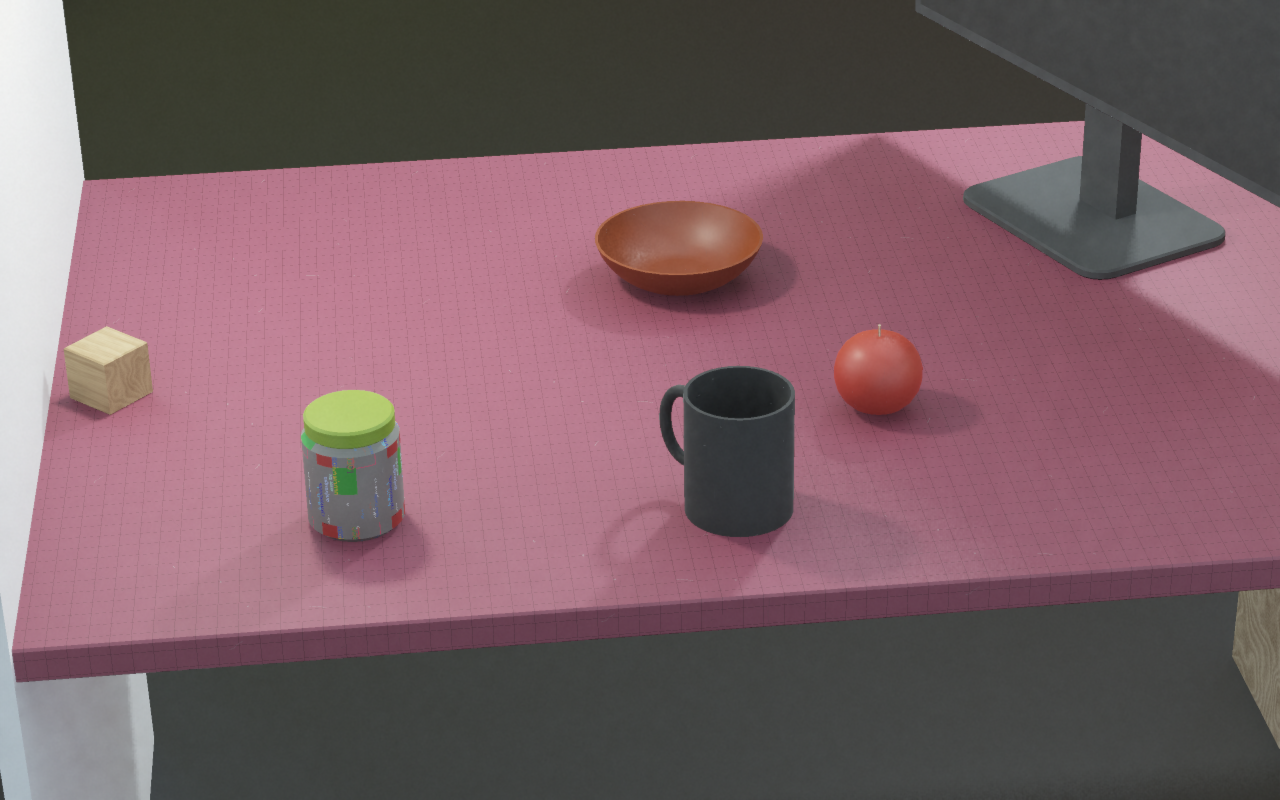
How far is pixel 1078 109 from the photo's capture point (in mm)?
4668

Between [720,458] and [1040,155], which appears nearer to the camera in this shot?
[720,458]

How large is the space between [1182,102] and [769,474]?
0.606 m

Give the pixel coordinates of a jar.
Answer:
[352,466]

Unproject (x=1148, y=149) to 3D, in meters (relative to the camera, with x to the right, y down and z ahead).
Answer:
(0.514, -0.253, 2.849)

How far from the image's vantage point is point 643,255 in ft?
8.668

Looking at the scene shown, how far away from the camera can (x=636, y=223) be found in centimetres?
265.2

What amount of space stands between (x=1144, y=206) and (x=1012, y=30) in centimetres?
21.3

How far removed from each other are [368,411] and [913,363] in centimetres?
46.9

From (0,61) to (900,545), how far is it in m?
0.816

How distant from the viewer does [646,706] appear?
10.557 ft

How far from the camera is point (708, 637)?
3337 mm

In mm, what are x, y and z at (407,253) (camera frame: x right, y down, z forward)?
(-220, -139, 2671)

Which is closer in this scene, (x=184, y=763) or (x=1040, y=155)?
(x=1040, y=155)

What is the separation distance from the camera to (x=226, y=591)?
2.167m

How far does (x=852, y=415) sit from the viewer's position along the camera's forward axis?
238.8 cm

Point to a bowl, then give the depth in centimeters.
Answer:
(679, 246), 265.5 centimeters

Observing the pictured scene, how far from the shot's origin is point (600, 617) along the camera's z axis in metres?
2.143

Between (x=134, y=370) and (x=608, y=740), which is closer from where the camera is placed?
(x=134, y=370)
